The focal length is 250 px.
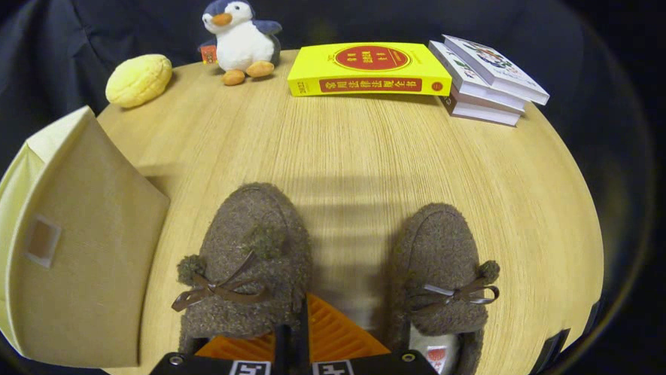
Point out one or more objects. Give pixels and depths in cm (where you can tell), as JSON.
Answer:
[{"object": "storage box", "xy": [80, 254]}, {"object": "plush penguin", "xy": [242, 42], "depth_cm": 36.6}, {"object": "yellow book", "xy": [368, 68], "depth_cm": 34.5}, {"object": "bench", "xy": [359, 157], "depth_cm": 30.3}, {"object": "yellow bun-shaped toy", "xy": [138, 80], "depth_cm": 35.4}]

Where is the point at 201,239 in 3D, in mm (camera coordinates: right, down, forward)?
(-143, 66, 238)

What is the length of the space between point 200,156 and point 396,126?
28.3 cm

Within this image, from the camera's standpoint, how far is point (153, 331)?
16.6 cm

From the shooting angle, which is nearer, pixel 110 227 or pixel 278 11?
pixel 110 227

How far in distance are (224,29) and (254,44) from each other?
72 millimetres

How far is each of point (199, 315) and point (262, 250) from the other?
5.4cm

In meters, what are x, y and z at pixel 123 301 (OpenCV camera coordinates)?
(-0.201, 0.131, 0.151)

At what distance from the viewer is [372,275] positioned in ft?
0.712

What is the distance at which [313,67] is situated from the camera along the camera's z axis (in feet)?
1.206

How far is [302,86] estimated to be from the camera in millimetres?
363

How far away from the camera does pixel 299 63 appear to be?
1.266ft

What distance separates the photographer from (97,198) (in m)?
0.141

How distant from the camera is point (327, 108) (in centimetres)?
36.1

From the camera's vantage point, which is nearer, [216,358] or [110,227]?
[216,358]

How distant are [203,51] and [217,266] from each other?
0.509m

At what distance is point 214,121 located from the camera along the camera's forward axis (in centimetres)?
35.5

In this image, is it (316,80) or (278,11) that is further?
(278,11)
